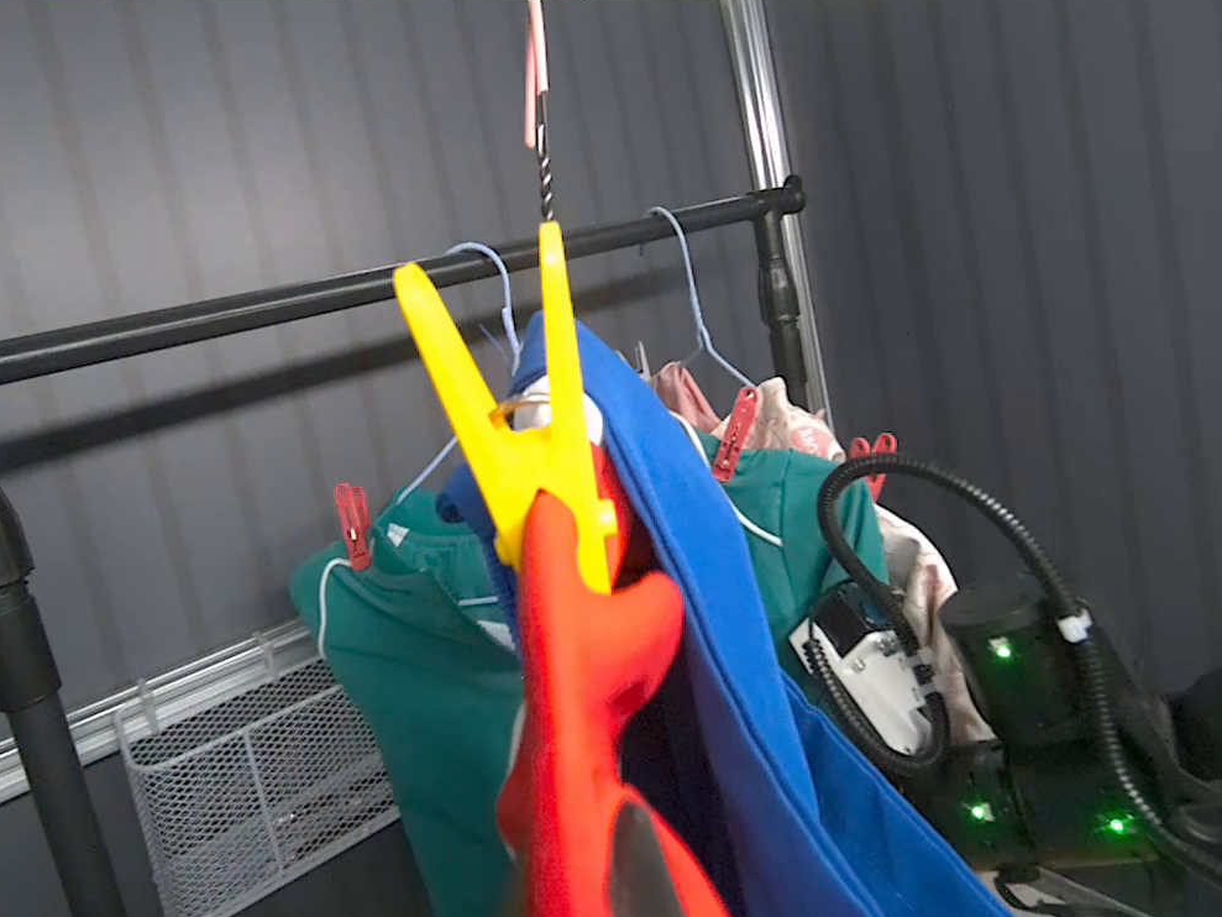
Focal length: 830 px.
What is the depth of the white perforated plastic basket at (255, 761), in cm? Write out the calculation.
Physical span ≈ 14.7 cm
Edge pixels: (202, 683), (292, 878)
Span in the image = √((292 − 202)² + (878 − 683)²) = 215 px
Depth = focal length × physical span ÷ span in the image = 830 × 14.7 ÷ 215 = 56.7 cm
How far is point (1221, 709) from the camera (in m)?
0.374
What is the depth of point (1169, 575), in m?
0.750
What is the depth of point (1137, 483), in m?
0.755
